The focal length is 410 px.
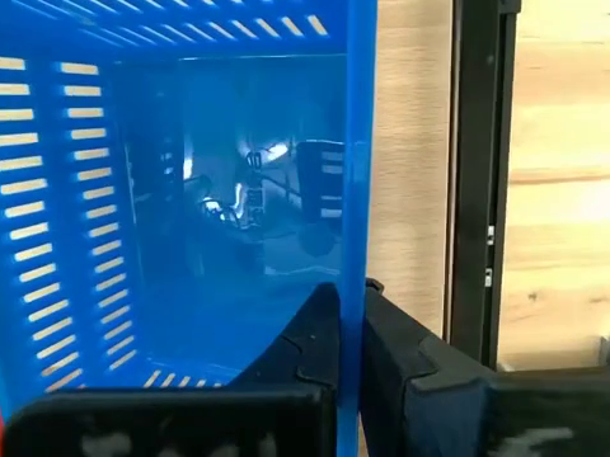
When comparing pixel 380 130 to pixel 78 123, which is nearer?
pixel 78 123

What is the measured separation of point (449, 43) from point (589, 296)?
22.9 cm

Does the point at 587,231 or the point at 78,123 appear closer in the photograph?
the point at 78,123

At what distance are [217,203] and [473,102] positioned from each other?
0.659 feet

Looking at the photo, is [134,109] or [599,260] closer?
[134,109]

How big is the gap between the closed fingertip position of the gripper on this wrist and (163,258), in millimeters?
120

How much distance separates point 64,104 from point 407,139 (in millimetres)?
220

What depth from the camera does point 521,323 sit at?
0.336 m

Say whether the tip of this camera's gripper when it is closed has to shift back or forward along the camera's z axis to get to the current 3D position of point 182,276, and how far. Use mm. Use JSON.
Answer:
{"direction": "forward", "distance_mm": 91}

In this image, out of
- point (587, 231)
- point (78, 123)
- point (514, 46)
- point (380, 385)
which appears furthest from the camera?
point (587, 231)

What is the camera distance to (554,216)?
0.315m

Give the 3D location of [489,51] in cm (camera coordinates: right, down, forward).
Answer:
(12.5, -12.0, 27.9)

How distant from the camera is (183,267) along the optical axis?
0.655 ft

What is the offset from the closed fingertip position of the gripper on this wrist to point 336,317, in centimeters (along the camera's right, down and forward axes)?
(-0.4, -0.1, -2.6)

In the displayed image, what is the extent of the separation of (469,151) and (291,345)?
26.7cm

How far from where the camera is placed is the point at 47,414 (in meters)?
0.035

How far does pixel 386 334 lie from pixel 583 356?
0.358 meters

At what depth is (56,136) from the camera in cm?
15.7

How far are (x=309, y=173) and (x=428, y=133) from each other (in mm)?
153

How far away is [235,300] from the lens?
199 mm

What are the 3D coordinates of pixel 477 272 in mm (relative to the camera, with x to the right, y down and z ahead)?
(132, 34, 315)

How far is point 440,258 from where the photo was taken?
1.051 feet

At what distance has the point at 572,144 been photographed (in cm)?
30.3

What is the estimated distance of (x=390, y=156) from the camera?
0.994 ft

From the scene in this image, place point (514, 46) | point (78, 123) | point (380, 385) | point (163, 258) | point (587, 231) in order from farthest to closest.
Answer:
point (587, 231), point (514, 46), point (163, 258), point (78, 123), point (380, 385)

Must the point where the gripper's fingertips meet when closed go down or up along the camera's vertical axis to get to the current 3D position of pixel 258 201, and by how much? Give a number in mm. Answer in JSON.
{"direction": "up", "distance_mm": 32}

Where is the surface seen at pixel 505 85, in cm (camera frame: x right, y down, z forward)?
(14.0, -10.0, 28.7)
